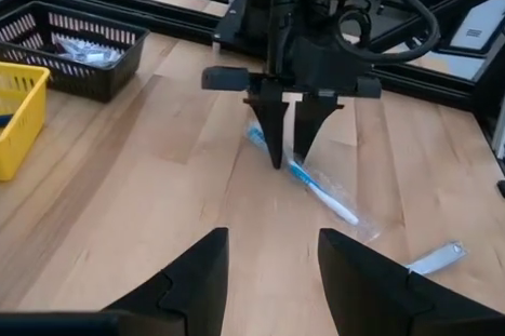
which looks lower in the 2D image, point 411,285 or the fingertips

point 411,285

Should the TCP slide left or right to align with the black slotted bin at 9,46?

left

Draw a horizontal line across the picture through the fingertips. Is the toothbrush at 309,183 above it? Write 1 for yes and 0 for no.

1

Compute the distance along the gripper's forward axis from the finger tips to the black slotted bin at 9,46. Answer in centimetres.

around 29.5 cm

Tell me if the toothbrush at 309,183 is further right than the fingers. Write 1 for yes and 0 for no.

1

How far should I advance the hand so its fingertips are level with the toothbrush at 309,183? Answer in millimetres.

around 244 mm

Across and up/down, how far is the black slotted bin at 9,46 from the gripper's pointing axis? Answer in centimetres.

25.8 cm left and 6.9 cm up

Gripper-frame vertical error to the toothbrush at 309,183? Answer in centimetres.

6.5 cm down

